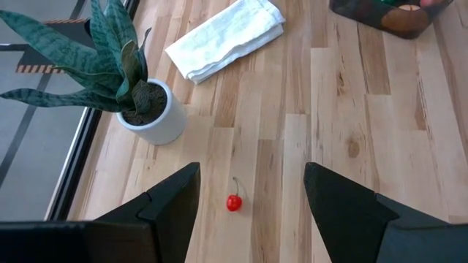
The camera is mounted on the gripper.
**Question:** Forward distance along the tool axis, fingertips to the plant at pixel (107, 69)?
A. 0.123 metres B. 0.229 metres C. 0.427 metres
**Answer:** B

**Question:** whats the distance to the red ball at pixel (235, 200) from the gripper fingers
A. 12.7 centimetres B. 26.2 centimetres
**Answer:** B

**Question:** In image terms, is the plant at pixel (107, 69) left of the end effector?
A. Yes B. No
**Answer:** A

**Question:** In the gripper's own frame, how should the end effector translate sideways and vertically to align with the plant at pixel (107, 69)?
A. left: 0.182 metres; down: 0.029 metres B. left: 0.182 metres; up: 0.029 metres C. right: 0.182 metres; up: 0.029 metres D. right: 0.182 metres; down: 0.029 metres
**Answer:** B

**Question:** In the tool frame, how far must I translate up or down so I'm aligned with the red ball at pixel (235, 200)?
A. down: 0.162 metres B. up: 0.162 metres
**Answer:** A

